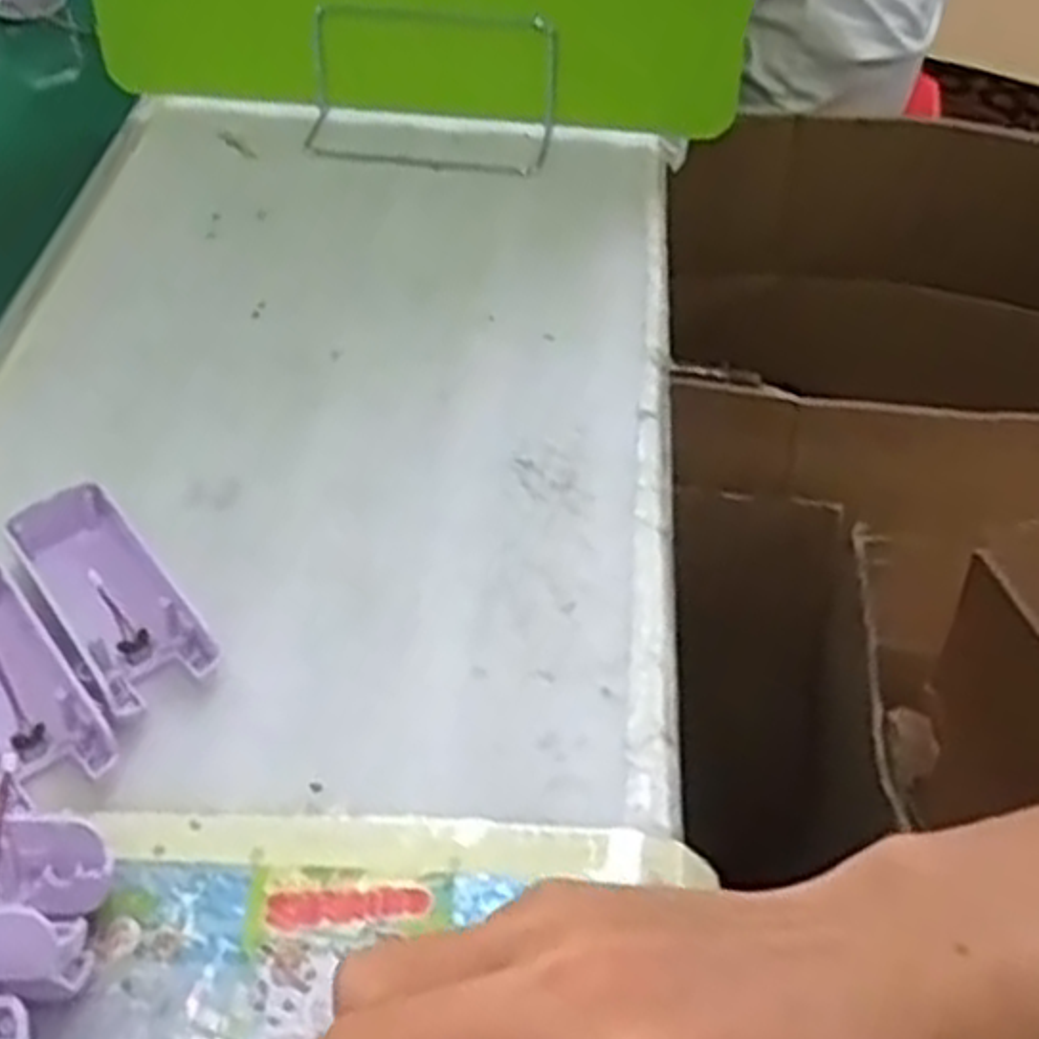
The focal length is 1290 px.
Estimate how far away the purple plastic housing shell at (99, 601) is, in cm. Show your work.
Edges: (25, 509), (142, 709)
Physical size ≈ 9.1 cm
Size in the image = sqrt((142 - 25)^2 + (709 - 509)^2) = 232 px
Depth = focal length * physical size / size in the image = 1290 * 9.1 / 232 = 50.6 cm
